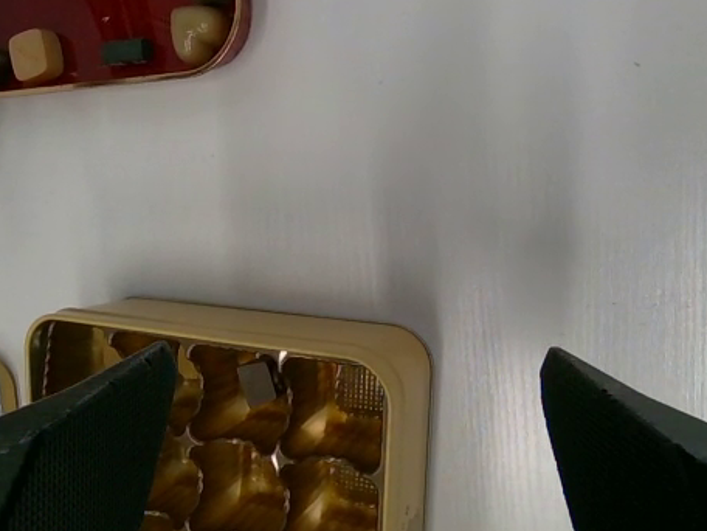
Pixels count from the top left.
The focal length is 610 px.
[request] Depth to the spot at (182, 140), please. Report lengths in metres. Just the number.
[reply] 0.305
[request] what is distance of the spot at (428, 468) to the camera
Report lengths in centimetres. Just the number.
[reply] 27.4
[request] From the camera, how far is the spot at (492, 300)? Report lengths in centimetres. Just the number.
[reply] 25.6
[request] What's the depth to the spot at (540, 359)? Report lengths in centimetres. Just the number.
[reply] 25.1
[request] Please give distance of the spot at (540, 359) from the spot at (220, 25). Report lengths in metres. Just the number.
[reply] 0.206
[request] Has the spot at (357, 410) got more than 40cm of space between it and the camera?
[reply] no
